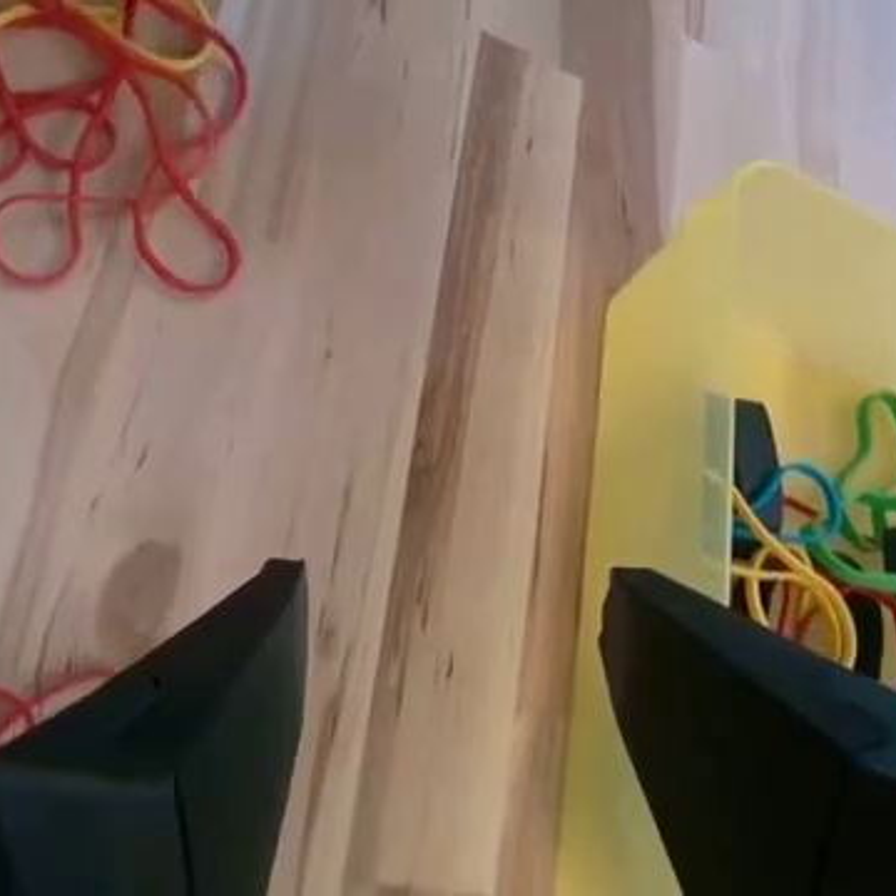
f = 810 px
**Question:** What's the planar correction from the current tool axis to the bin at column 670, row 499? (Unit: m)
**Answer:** right: 0.064 m / down: 0.031 m

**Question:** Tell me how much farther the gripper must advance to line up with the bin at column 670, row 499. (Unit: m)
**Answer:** 0.100 m

